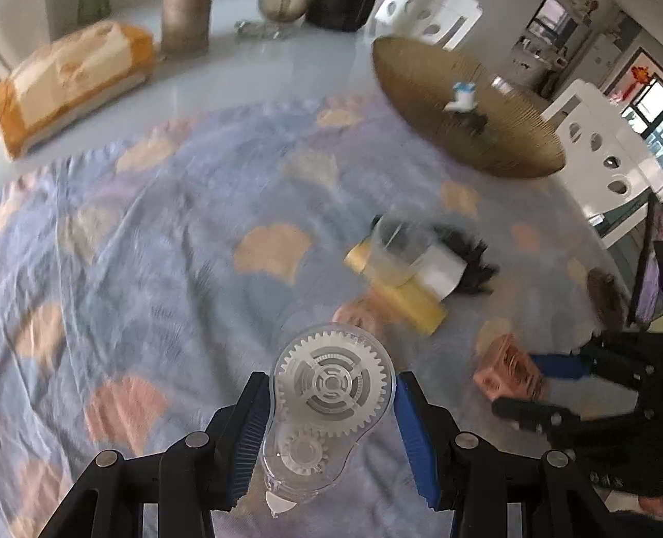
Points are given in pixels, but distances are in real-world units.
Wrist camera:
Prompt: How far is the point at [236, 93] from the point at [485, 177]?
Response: 11 in

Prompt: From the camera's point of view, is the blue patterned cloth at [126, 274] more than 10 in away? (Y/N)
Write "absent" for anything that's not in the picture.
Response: N

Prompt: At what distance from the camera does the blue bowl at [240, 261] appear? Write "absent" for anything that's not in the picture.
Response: absent

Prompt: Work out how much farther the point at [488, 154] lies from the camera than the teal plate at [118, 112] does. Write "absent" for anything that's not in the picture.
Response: absent

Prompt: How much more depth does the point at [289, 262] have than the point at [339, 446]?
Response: 4 in

